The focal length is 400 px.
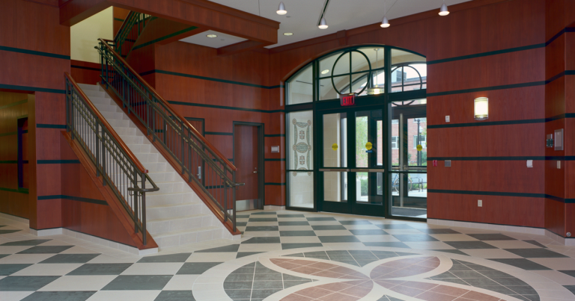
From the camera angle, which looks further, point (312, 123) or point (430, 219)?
point (312, 123)

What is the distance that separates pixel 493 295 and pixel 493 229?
137 inches

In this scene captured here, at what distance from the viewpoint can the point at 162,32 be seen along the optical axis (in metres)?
7.70

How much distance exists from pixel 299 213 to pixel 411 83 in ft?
11.8

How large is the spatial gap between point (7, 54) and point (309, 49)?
5.62m

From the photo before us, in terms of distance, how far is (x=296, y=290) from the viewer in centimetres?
372

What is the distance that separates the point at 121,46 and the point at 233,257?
629 cm

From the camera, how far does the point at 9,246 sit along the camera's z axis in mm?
5531

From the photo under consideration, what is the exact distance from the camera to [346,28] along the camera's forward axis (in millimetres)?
8266

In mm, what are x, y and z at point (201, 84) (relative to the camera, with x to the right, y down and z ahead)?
(-1803, -1402, 8484)

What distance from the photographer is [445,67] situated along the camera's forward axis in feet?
23.3

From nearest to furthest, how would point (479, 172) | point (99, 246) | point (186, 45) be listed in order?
point (99, 246), point (479, 172), point (186, 45)

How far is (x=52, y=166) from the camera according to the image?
21.2ft

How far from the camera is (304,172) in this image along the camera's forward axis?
9.30 m

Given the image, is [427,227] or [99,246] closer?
[99,246]

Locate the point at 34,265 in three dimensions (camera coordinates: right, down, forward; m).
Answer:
(-2.88, 1.31, 4.59)

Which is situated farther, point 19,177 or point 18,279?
point 19,177

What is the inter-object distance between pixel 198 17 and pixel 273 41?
1.73 meters

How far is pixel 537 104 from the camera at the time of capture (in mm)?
6230

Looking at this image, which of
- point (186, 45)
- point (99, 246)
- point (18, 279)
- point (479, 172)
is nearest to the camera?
point (18, 279)

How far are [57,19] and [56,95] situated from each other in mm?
1243

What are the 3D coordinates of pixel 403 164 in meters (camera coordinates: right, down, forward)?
(2.22, 0.27, 7.74)

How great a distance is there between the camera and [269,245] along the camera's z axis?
5.62m
